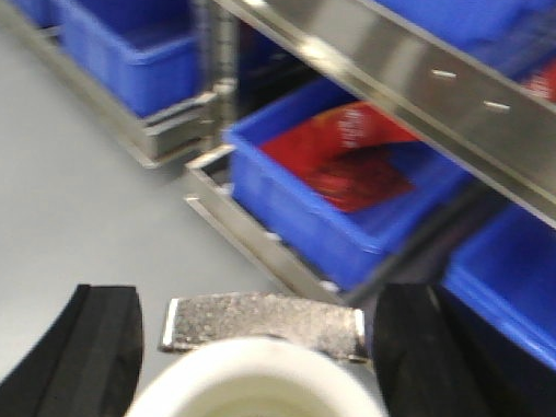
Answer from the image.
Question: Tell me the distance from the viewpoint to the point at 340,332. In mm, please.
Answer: 191 mm

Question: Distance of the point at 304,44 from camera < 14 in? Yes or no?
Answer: no

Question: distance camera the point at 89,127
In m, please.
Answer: 1.502 m

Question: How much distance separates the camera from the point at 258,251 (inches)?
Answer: 47.4 in

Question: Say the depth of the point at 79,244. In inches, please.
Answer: 49.6 in

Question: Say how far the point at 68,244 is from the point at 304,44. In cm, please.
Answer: 80.9 cm

